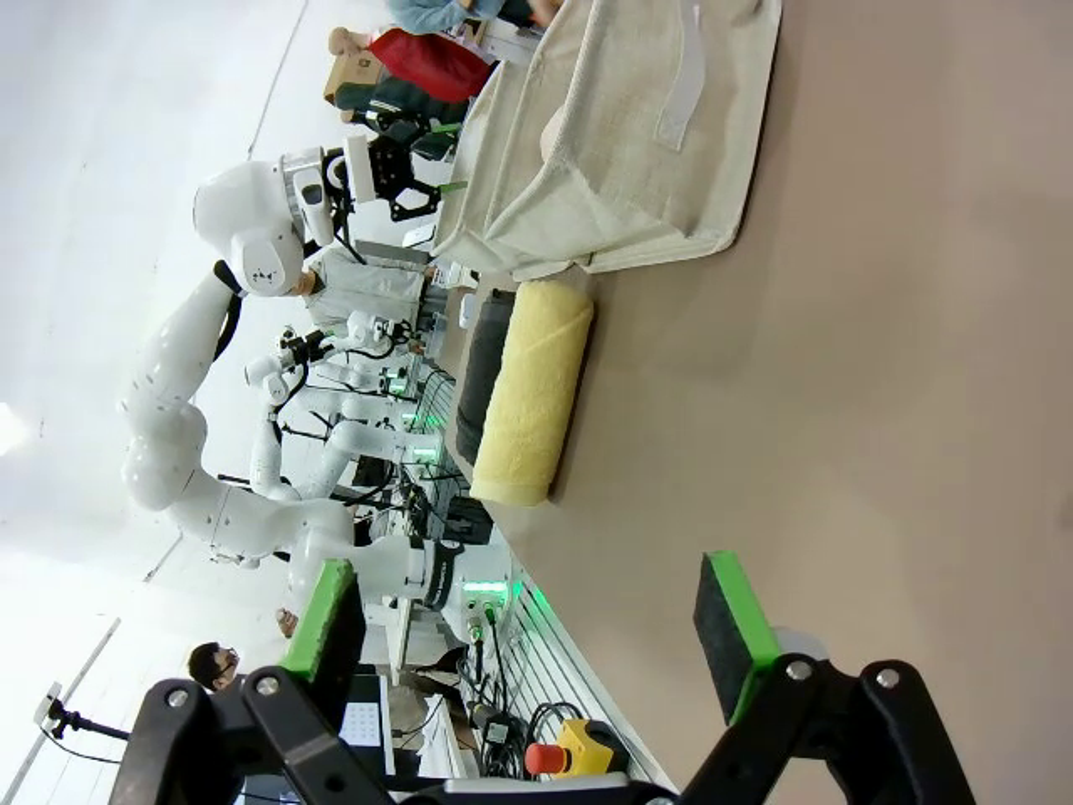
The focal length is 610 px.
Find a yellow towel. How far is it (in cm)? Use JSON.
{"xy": [527, 420], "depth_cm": 56.0}
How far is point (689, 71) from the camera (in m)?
0.337
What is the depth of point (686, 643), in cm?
33.9
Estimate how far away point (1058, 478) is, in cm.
15.2
